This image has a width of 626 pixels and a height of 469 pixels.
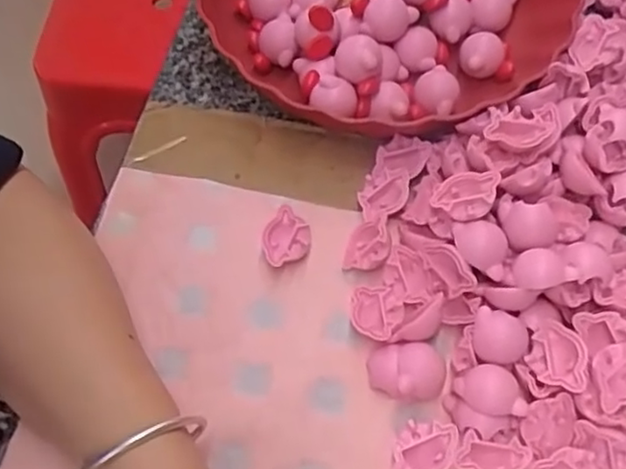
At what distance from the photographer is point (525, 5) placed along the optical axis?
0.470 meters

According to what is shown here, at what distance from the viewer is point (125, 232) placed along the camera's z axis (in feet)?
1.272

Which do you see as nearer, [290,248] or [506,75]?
[290,248]

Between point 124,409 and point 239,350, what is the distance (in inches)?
3.52

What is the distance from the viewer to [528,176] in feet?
1.194

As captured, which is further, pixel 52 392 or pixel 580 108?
pixel 580 108

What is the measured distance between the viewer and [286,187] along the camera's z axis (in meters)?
0.407

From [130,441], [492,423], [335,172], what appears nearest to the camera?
[130,441]

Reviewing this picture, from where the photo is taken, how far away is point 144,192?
401mm

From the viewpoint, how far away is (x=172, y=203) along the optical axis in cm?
39.5

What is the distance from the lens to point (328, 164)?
41.4cm

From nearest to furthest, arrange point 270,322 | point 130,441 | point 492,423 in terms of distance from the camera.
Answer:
point 130,441, point 492,423, point 270,322

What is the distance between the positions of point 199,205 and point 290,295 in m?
0.077

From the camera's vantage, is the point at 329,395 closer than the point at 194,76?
Yes

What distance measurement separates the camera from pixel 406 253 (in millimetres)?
373

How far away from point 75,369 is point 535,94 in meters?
0.289

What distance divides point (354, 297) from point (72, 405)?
0.160m

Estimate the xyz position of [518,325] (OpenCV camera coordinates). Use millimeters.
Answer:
(106, 47, 346)

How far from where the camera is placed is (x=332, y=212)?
396 mm

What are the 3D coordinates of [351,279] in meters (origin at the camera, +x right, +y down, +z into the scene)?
(0.022, 0.026, 0.380)

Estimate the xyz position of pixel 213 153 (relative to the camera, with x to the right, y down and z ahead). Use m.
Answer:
(-0.063, -0.051, 0.414)

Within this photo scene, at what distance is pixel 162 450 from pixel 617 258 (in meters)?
0.259

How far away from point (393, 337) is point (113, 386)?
0.478 feet
